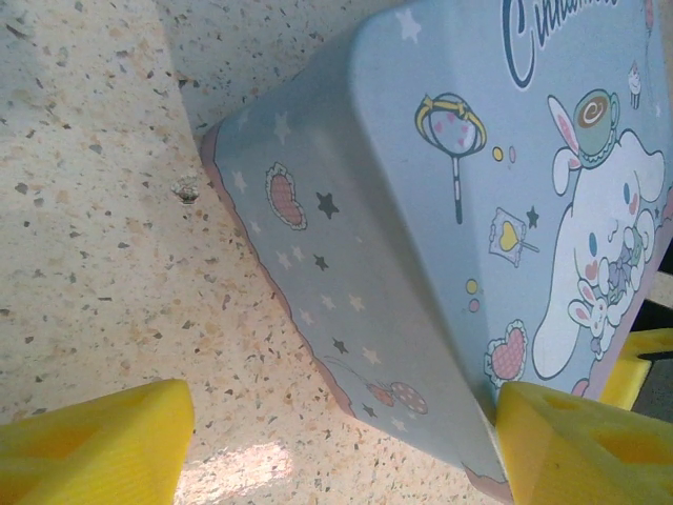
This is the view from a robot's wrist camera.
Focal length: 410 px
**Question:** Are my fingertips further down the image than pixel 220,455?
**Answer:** No.

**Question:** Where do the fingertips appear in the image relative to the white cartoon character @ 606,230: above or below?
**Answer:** Below.

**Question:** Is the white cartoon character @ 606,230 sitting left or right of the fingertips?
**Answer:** Right.

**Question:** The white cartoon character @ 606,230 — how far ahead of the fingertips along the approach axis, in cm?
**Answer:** 5.7 cm.

